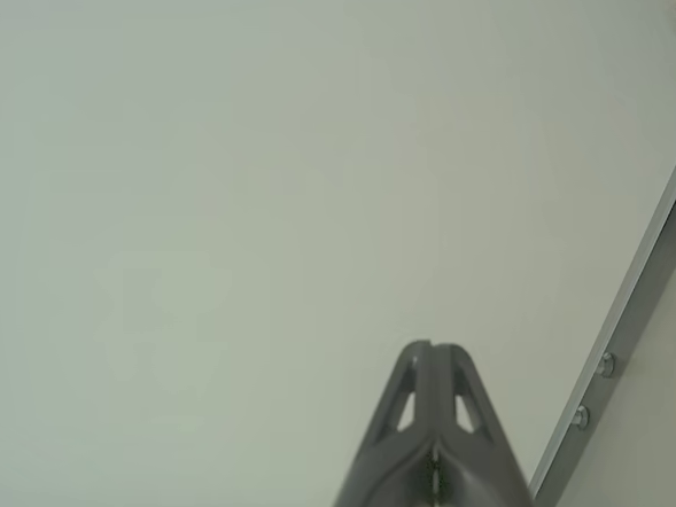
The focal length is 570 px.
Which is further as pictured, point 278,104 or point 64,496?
point 64,496

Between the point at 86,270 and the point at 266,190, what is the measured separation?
219 mm

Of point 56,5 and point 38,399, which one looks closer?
point 56,5

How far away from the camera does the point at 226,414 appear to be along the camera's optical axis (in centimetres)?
74.2

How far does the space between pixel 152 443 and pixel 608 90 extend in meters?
0.701

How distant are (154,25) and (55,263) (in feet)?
0.899

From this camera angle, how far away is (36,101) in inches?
23.24

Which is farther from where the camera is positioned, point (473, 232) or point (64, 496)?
point (64, 496)

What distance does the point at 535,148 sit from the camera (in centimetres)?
60.6

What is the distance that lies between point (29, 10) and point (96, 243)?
0.741ft

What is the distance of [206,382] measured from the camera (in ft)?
2.369

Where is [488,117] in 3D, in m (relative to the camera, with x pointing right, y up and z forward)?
(0.159, 0.142, 0.595)

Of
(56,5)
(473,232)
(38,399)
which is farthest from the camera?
(38,399)

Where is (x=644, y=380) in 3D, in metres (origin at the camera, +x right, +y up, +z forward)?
(0.412, -0.170, 0.701)

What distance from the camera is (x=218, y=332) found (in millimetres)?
694

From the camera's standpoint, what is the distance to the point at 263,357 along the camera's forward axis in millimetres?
708

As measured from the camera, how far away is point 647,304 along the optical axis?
2.379 feet

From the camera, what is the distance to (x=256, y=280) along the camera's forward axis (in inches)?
26.29

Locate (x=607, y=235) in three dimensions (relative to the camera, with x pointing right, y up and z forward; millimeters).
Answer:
(323, 22, 646)

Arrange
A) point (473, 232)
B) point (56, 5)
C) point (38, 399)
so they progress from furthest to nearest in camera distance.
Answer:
point (38, 399) → point (473, 232) → point (56, 5)

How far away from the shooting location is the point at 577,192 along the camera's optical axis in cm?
62.4

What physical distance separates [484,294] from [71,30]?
19.78 inches

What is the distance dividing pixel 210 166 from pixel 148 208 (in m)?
0.081
